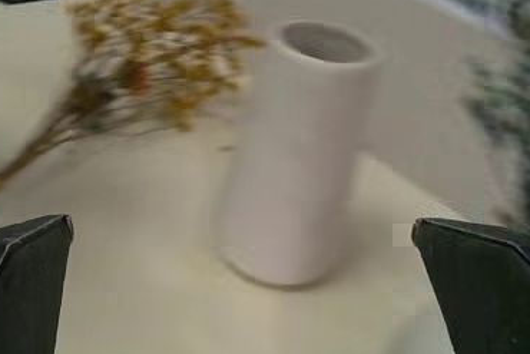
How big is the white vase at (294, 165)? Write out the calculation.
Real size ≈ 14.8 cm
Edges: (269, 283), (325, 25)
Apparent size = √((325 − 269)² + (283 − 25)²) = 264 px
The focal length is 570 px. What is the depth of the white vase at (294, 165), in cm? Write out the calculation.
Depth = focal length × real size ÷ apparent size = 570 × 14.8 ÷ 264 = 32.0 cm
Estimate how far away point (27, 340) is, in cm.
7.8
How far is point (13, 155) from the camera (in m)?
0.402
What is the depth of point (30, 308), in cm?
8.0
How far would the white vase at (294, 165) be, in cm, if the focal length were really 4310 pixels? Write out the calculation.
Depth = focal length × real size ÷ apparent size = 4310 × 14.8 ÷ 264 = 241.6 cm
